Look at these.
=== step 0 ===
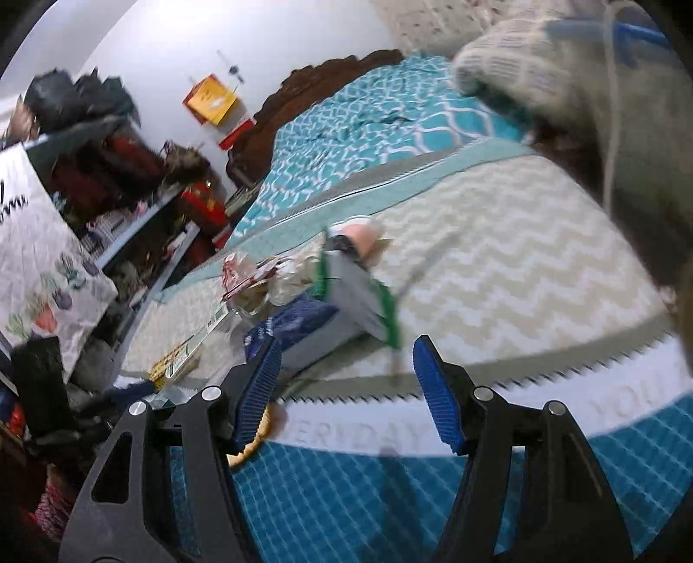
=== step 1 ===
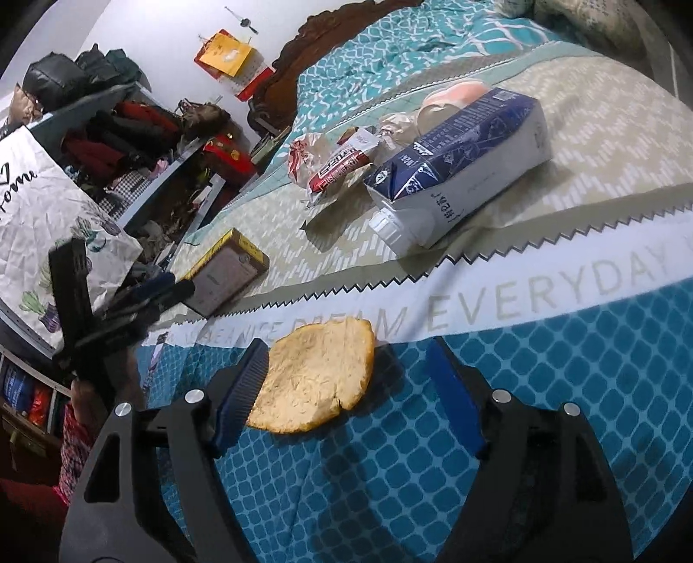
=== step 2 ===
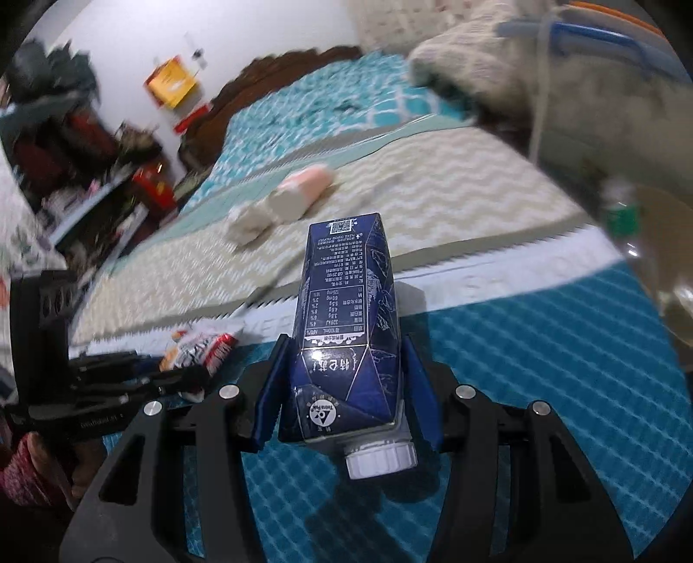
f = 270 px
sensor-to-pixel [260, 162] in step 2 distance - 80.8 centimeters.
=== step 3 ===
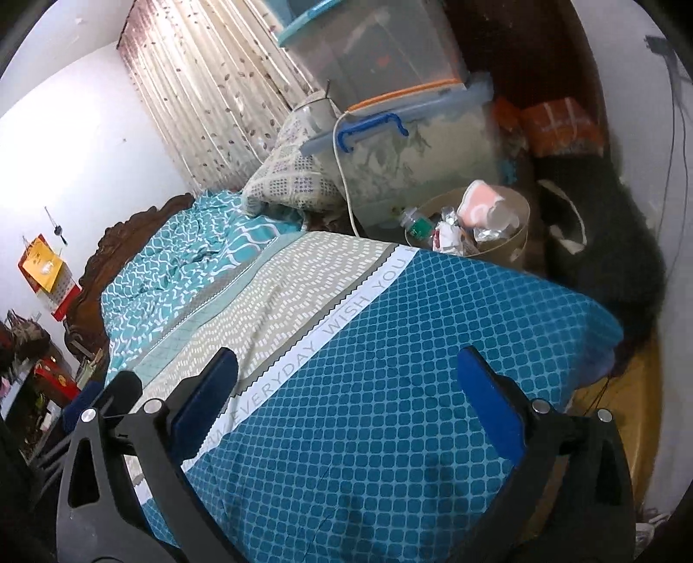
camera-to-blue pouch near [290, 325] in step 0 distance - 21.1 centimeters.
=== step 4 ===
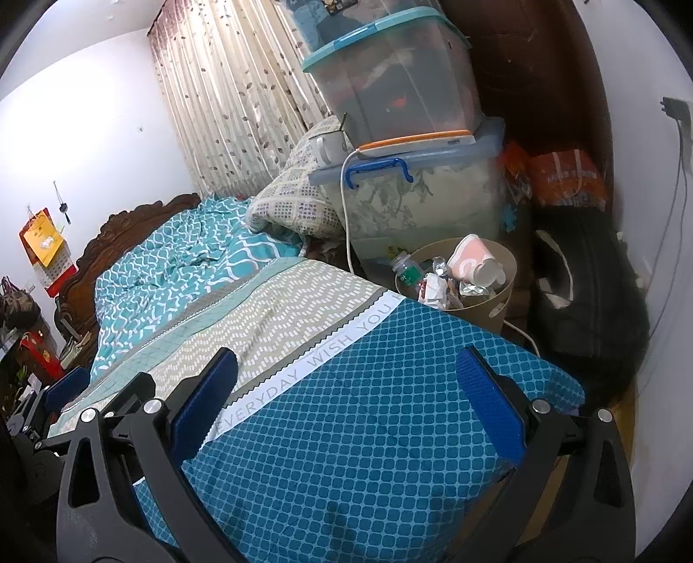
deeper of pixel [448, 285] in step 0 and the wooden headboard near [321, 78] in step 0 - The wooden headboard near [321, 78] in step 0.
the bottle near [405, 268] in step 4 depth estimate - 45.7 centimeters.
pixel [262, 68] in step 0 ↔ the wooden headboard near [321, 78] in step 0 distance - 51.1 centimeters.
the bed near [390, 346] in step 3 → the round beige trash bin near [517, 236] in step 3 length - 24.0 centimeters.
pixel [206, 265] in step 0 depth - 71.5 centimeters.
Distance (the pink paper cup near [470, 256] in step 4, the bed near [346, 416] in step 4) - 32.4 centimeters.
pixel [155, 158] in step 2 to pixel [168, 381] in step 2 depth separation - 153.2 centimeters.
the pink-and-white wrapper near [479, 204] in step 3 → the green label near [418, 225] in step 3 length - 11.0 centimeters.
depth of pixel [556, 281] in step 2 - 13.5 centimeters.
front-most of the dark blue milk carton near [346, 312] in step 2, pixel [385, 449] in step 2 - Pixel [385, 449] in step 2.
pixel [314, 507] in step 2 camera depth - 10.2 centimeters.
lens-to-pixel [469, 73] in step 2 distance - 37.0 centimeters.
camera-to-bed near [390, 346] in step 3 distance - 26.4 centimeters.
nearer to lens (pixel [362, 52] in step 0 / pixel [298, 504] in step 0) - Pixel [298, 504] in step 0.
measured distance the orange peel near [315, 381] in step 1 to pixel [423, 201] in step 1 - 11.3 centimeters.
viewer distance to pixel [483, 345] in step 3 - 21.0 centimeters.
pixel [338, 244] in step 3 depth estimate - 51.2 centimeters.
